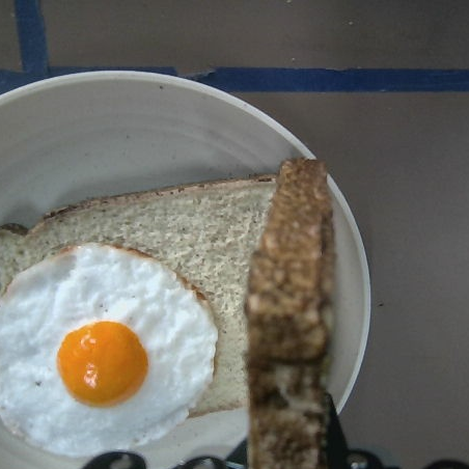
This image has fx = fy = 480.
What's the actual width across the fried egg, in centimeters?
About 8.8cm
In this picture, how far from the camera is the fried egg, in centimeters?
About 18.6cm
